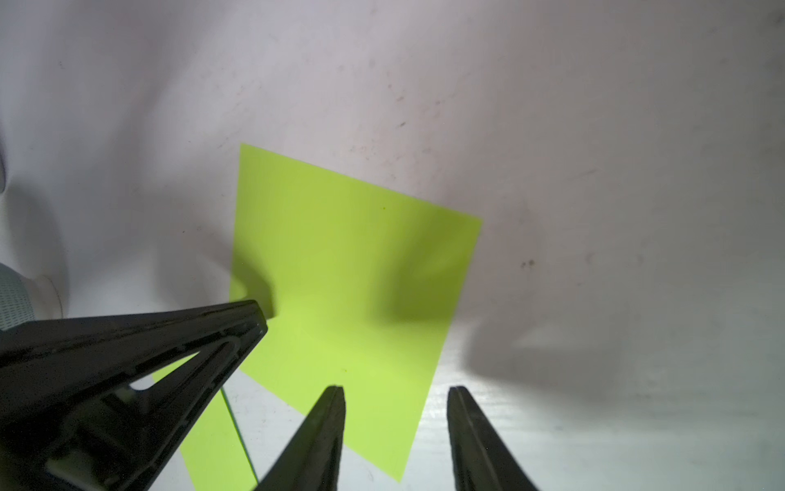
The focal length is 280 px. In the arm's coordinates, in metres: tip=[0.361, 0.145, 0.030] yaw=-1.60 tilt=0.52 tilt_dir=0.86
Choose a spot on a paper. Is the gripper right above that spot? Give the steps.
Paper: at (361, 254)
Going straight down, the gripper lands at: (417, 365)
Error right in the image: about -0.024 m
Error up in the image: about 0.042 m
Image right, in the arm's axes = (cos(yaw), sin(yaw)) = (cos(-1.60), sin(-1.60)) = (-0.029, -1.000)
Image up, in the arm's axes = (-sin(yaw), cos(yaw)) = (1.000, -0.029)
Move = error right * image right + error up * image up = -0.024 * (-0.029, -1.000) + 0.042 * (1.000, -0.029) = (0.043, 0.023) m
New position = tip + move = (0.361, 0.145) + (0.043, 0.023) = (0.404, 0.168) m
Length of the move = sqrt(0.043^2 + 0.023^2) = 0.049 m
Lined up (within 0.02 m)? 0.049 >= 0.02, so no
